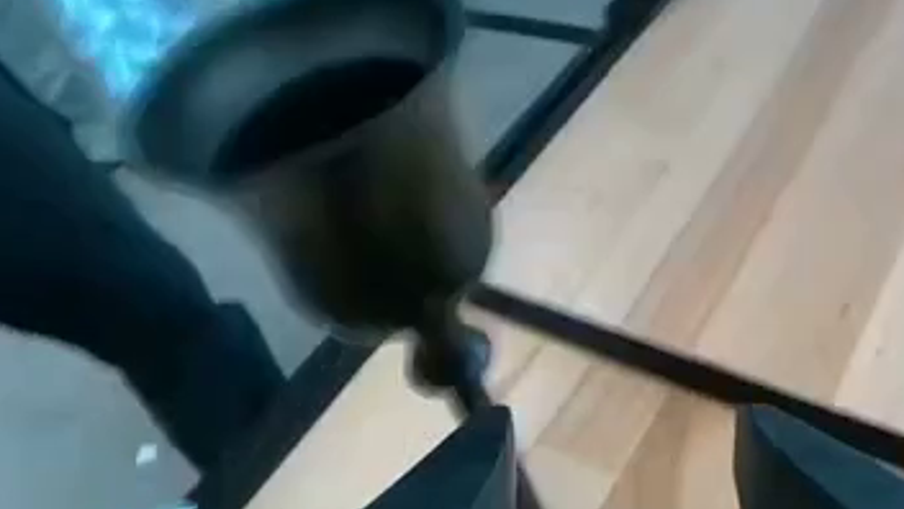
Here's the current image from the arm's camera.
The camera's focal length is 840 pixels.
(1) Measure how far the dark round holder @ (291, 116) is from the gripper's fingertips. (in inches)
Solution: 2
